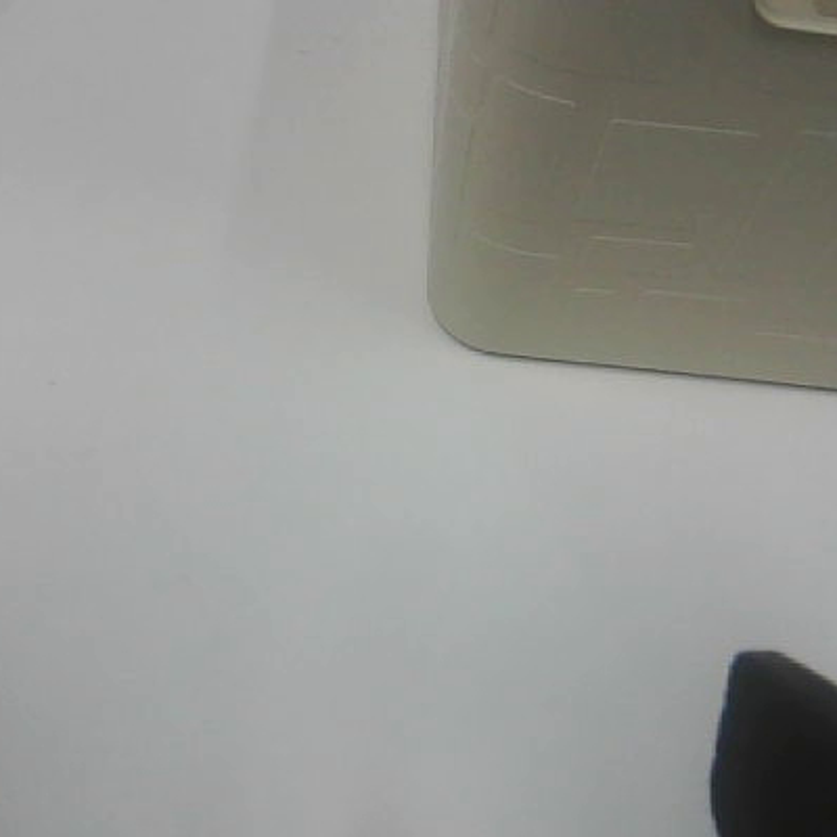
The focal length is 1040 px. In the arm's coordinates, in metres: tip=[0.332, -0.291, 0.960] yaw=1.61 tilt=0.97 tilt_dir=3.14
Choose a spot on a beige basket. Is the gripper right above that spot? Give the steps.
Beige basket: pixel (693, 187)
Spot straight below the gripper: below the image
Gap right in the image ≈ 0.124 m
Gap up in the image ≈ 0.220 m
Image right, in the arm's axes = (cos(yaw), sin(yaw)) = (cos(1.61), sin(1.61)) = (-0.039, 0.999)
Image up, in the arm's axes = (-sin(yaw), cos(yaw)) = (-0.999, -0.039)
Move = gap right × image right + gap up × image up = 0.124 × (-0.039, 0.999) + 0.220 × (-0.999, -0.039) = (-0.225, 0.115) m
New position = tip + move = (0.332, -0.291) + (-0.225, 0.115) = (0.107, -0.176) m
Distance to move = √((-0.225)² + 0.115²) = 0.253 m
Lined up (within 0.02 m)? 0.253 ≥ 0.02, so no
